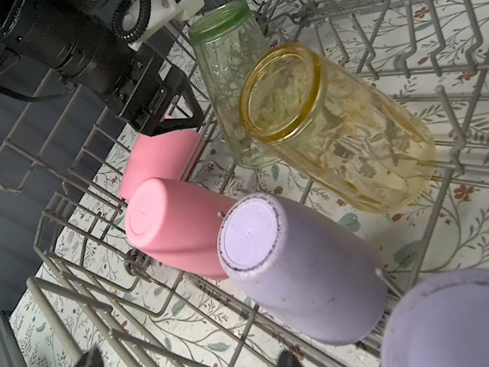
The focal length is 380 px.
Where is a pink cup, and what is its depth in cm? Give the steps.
Location: (164, 154)
Endpoints: (124, 171), (202, 141)
Size in the image = sqrt((202 - 124)^2 + (171 - 141)^2) = 84 px
Physical size: about 10.5 cm
Distance from the camera = focal length * physical size / size in the image = 380 * 10.5 / 84 = 47.5 cm
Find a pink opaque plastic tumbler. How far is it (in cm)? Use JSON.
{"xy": [175, 213], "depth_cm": 31.3}
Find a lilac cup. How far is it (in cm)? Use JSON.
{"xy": [303, 267], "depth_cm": 20.8}
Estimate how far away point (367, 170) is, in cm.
24.8
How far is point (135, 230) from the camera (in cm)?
32.4
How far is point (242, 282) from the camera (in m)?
0.217
